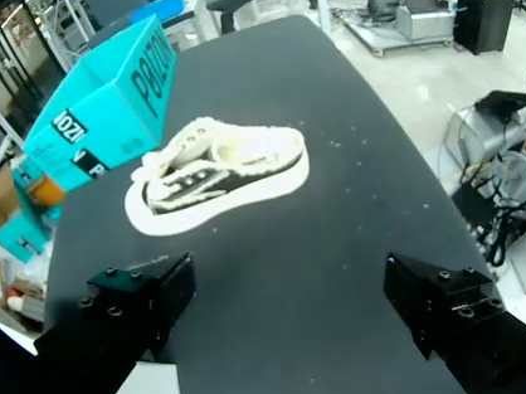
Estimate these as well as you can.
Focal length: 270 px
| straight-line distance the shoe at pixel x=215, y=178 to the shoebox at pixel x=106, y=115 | 26.1 centimetres |
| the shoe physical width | 12.1 centimetres |
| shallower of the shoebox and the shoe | the shoe |
